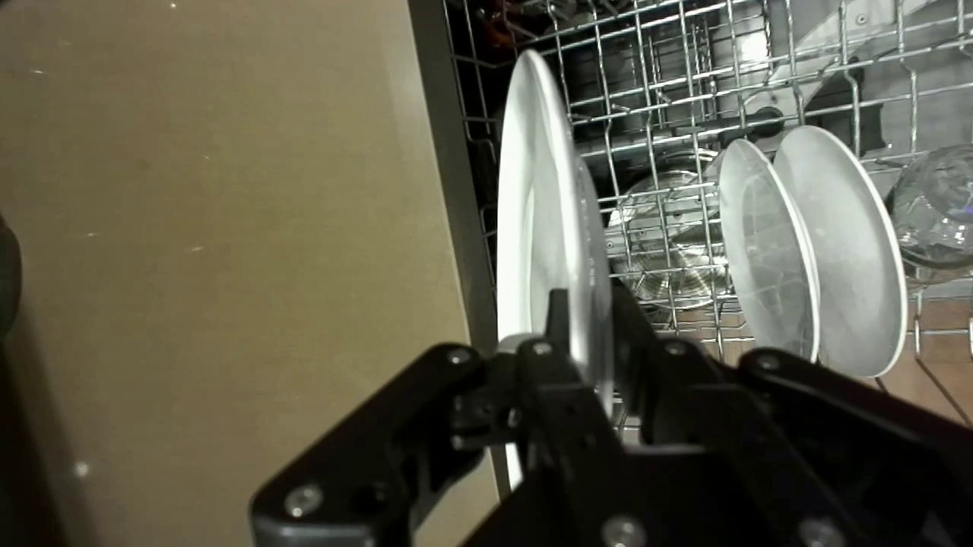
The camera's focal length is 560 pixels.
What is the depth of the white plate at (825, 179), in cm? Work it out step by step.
Physical size ≈ 18.1 cm
Edge pixels: (817, 128), (877, 375)
Size in pixels = √((877 − 817)² + (375 − 128)²) = 254 px
Distance from the camera = focal length × physical size ÷ size in pixels = 560 × 18.1 ÷ 254 = 39.9 cm
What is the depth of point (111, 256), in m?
0.460
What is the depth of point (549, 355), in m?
0.125
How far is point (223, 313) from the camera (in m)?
0.415
